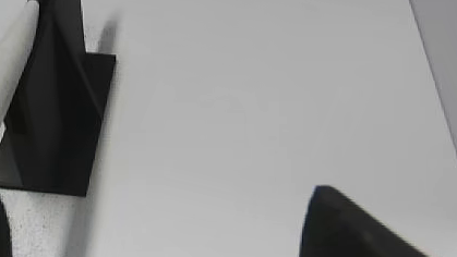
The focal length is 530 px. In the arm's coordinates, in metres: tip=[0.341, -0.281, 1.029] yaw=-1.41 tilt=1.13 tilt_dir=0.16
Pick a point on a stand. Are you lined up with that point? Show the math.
Stand: at (60, 114)
Going straight down, the gripper lands: below the image
Error right in the image ≈ -0.074 m
Error up in the image ≈ 0.215 m
Image right, in the arm's axes = (cos(yaw), sin(yaw)) = (cos(-1.41), sin(-1.41)) = (0.160, -0.987)
Image up, in the arm's axes = (-sin(yaw), cos(yaw)) = (0.987, 0.160)
Move = error right * image right + error up * image up = -0.074 * (0.160, -0.987) + 0.215 * (0.987, 0.160) = (0.200, 0.107) m
Target = tip + move = (0.341, -0.281) + (0.200, 0.107) = (0.541, -0.174) m
Length of the move = sqrt(0.200^2 + 0.107^2) = 0.227 m
Lined up (within 0.02 m)? 0.227 >= 0.02, so no
